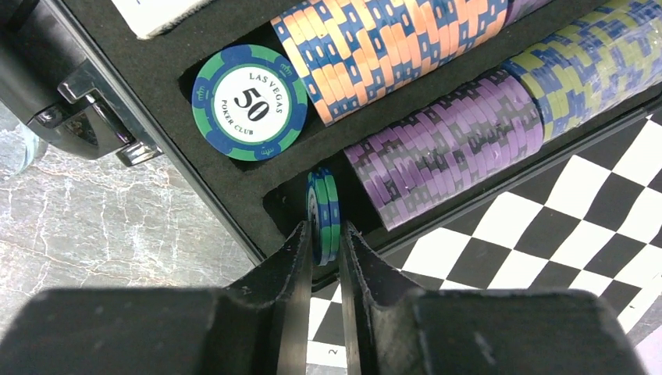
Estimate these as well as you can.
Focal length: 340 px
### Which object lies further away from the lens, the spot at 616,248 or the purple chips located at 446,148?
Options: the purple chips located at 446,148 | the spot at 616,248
the spot at 616,248

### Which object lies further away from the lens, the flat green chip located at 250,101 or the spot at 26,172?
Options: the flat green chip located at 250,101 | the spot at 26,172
the spot at 26,172

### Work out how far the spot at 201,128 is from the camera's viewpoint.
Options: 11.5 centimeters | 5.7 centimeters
11.5 centimeters

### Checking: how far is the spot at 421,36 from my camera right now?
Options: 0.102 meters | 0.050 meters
0.102 meters

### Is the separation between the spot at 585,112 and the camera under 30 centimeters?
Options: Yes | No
Yes

